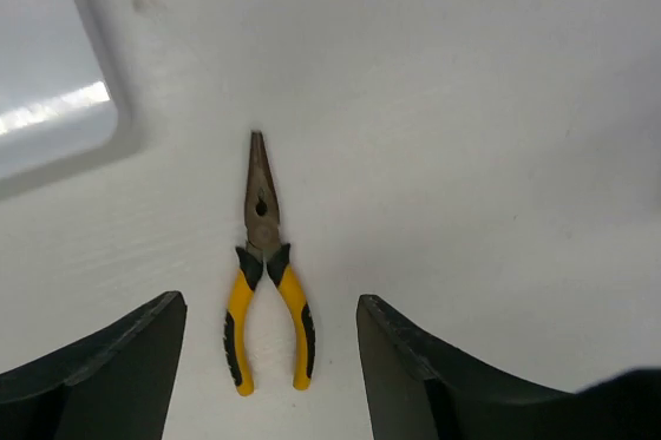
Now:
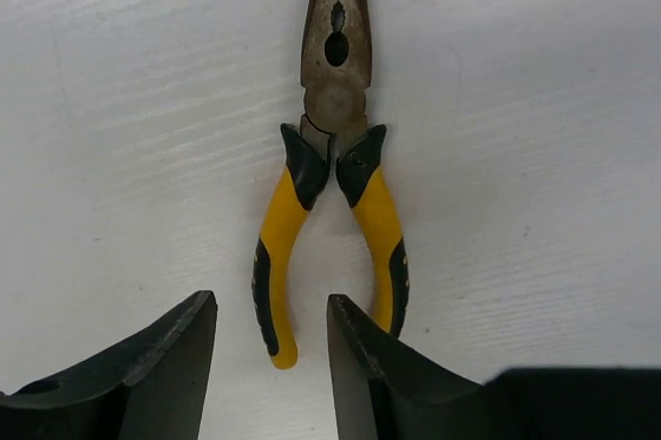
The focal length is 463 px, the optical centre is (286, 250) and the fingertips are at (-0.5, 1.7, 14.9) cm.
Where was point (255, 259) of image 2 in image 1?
[225, 323]
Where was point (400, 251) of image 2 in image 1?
[306, 309]
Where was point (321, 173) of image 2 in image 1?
[259, 270]
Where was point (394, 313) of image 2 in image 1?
[308, 348]
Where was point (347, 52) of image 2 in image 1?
[266, 209]
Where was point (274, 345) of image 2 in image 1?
[239, 378]
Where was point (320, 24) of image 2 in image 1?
[252, 198]
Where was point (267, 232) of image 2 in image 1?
[231, 306]
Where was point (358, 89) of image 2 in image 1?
[273, 226]
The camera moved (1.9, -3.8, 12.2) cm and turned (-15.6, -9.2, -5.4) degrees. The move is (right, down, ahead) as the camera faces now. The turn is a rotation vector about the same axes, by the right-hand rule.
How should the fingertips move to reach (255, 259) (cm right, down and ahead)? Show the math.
Same point in image 1: (225, 323)
Lens distortion: small
Corrected for the turn = (225, 323) rotated by (15.6, 9.2, 5.4) degrees = (300, 193)
Parallax in y = 193 − 259 = -66 px
Pixels from centre = 193 − 250 = -57 px
Depth = (focal length × move down − pixels from centre × move ahead) / parallax = (463 × (-3.8) − (-57) × 12.2) / (-66) = (-1759.4 − (-695.4)) / (-66) = -1064 / (-66) = 16.1 cm
Right of the camera = (x − centre x) × depth / focal length = (255 − 286) × 16.1 / 463 = -1.1 cm
Down from the camera = (y − centre y) × depth / focal length = (259 − 250) × 16.1 / 463 = 0.3 cm
From the fingertips = (right, down, depth) − fingertips = (-1.1, 0.3, 16.1) − (-0.5, 1.7, 14.9) = (-0.6, -1.4, 1.2) cm
Between the fingers? no
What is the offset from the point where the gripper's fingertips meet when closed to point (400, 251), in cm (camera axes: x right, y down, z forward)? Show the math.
Same point in image 1: (306, 309)
Lens distortion: small
Corrected for the turn = (306, 309) rotated by (15.6, 9.2, 5.4) degrees = (382, 187)
Parallax in y = 187 − 251 = -64 px
Pixels from centre = 187 − 250 = -63 px
Depth = (focal length × move down − pixels from centre × move ahead) / parallax = (463 × (-3.8) − (-63) × 12.2) / (-64) = (-1759.4 − (-768.6)) / (-64) = -990.8 / (-64) = 15.5 cm
Right of the camera = (x − centre x) × depth / focal length = (400 − 286) × 15.5 / 463 = 3.8 cm
Down from the camera = (y − centre y) × depth / focal length = (251 − 250) × 15.5 / 463 = 0.0 cm
From the fingertips = (right, down, depth) − fingertips = (3.8, 0.0, 15.5) − (-0.5, 1.7, 14.9) = (4.3, -1.7, 0.6) cm
Between the fingers? no
